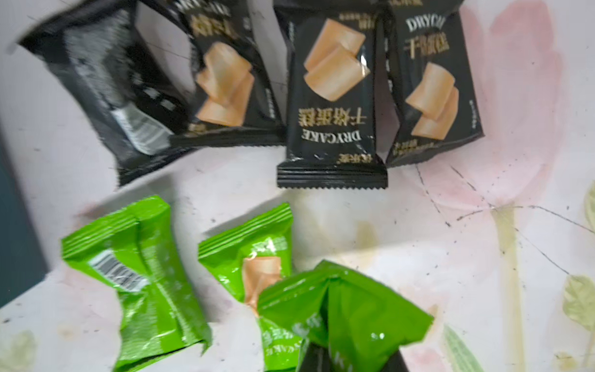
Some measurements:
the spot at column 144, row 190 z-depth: 19 cm.
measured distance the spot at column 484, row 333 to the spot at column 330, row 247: 10 cm.
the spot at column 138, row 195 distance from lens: 19 cm.
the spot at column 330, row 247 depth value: 18 cm.
